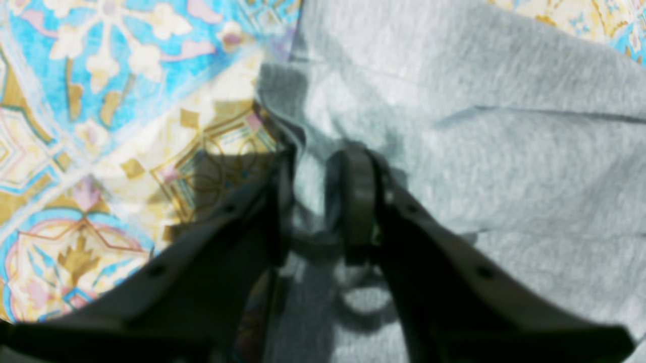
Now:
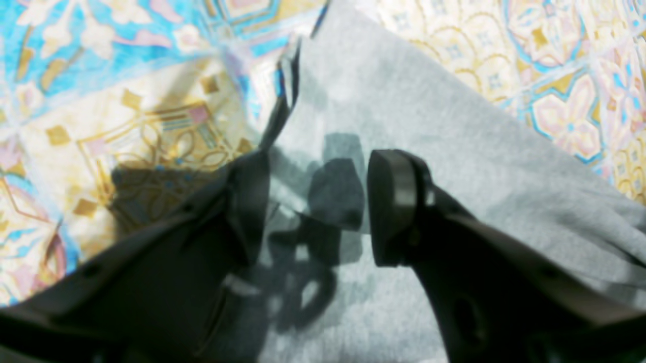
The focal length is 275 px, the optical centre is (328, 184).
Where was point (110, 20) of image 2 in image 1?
[153, 38]
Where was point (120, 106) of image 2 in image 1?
[180, 128]
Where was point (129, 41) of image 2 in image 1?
[175, 56]
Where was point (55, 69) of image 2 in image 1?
[112, 102]
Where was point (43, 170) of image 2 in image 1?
[127, 203]
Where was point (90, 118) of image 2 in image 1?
[156, 146]
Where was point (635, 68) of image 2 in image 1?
out of view
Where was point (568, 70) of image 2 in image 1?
out of view
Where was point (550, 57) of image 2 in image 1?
out of view
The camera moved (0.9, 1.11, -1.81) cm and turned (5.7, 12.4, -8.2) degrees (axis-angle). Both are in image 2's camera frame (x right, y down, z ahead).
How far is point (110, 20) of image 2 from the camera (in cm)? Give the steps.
In image 1: (153, 38)
Lens distortion: small
Without the rotation = (153, 38) rotated by (-5.7, -12.4, 8.2) degrees = (94, 20)
Shift in x = 94 - 110 = -16 px
Pixels from centre = 94 - 328 = -234 px
Depth = (focal length * move right - pixels from centre * move ahead) / shift = (275 * 0.9 - (-234) * (-1.81)) / (-16) = (247.5 - 423.54) / (-16) = -176.04 / (-16) = 11.0 cm
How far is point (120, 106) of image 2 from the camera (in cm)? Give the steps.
In image 1: (180, 128)
Lens distortion: small
Without the rotation = (180, 128) rotated by (-5.7, -12.4, 8.2) degrees = (106, 122)
Shift in y = 122 - 106 = 16 px
Pixels from centre = 122 - 184 = -62 px
Depth = (focal length * move down - pixels from centre * move ahead) / shift = (275 * 1.11 - (-62) * (-1.81)) / 16 = (305.25 - 112.22) / 16 = 193.03 / 16 = 12.1 cm
